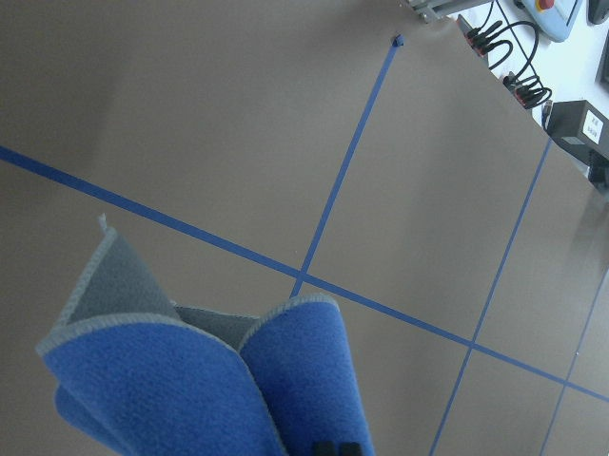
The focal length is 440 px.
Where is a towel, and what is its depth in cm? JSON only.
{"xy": [159, 375], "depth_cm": 12.8}
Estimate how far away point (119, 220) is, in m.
0.418
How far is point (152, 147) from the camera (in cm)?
42.5
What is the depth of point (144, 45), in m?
0.406
